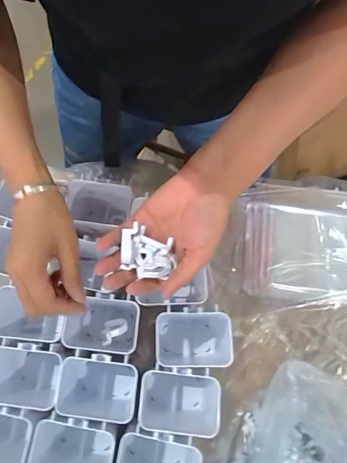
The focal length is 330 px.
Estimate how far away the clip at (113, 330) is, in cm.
41.0
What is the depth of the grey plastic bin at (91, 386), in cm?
42.0
